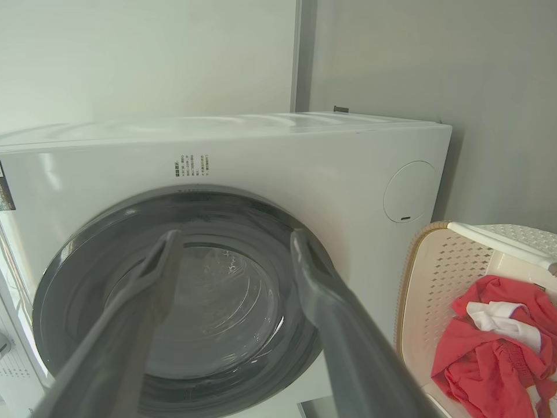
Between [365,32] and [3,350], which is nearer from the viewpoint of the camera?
[3,350]

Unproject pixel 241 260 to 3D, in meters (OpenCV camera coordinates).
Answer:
(-0.064, 0.088, 0.478)

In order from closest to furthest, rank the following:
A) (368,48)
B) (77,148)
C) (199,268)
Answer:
(77,148) → (199,268) → (368,48)

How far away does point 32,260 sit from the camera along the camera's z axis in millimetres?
361

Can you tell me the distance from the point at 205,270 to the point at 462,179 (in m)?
0.468

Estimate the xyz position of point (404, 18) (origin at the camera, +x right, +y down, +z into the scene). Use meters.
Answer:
(0.247, -0.376, 0.617)

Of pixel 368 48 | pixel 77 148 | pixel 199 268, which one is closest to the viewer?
pixel 77 148

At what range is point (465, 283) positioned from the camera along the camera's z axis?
1.577 feet

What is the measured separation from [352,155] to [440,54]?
263 millimetres

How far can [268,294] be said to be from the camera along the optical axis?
1.658 ft

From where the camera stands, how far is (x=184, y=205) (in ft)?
1.256

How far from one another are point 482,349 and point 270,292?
12.06 inches

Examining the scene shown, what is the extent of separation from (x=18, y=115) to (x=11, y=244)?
722 mm

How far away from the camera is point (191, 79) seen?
94.4 cm

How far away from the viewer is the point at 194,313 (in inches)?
20.40

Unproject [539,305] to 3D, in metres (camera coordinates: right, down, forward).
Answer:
(0.337, 0.124, 0.385)

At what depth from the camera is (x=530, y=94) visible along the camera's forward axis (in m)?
0.410

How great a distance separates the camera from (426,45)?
572mm

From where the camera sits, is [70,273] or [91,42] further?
[91,42]

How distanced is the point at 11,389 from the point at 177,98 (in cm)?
87.8

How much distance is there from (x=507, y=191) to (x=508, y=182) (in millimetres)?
14

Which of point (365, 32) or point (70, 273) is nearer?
point (70, 273)

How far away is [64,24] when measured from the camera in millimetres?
784
